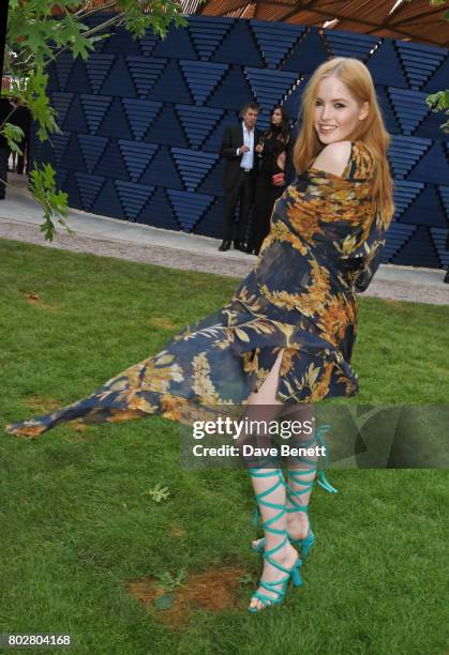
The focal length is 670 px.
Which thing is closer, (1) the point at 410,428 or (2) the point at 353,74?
(2) the point at 353,74

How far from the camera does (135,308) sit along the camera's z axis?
6.83 m

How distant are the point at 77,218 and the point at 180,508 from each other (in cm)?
979

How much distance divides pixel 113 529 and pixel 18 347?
2619mm

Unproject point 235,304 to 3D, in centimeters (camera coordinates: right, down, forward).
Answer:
(4, -8, 245)

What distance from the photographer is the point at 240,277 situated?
8805 millimetres

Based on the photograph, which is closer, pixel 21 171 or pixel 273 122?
pixel 273 122

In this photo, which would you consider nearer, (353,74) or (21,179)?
(353,74)

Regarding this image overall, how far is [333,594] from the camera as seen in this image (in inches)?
111

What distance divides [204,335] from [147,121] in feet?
33.8

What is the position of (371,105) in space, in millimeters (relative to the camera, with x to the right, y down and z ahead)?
(506, -767, 2309)

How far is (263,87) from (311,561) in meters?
9.59

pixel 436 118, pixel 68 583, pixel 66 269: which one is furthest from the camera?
pixel 436 118

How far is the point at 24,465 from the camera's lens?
3592 millimetres

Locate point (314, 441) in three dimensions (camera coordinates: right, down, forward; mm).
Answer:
(373, 472, 2771)

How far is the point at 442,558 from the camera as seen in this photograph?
3.16m

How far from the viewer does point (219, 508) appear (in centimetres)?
339

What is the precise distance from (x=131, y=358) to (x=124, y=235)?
6007 mm

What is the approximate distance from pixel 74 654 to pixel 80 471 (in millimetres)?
1310

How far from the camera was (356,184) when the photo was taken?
7.19 feet

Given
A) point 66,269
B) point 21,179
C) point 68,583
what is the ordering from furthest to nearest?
point 21,179, point 66,269, point 68,583

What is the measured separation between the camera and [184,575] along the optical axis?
2.87m

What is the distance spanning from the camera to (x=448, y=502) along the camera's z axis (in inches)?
145
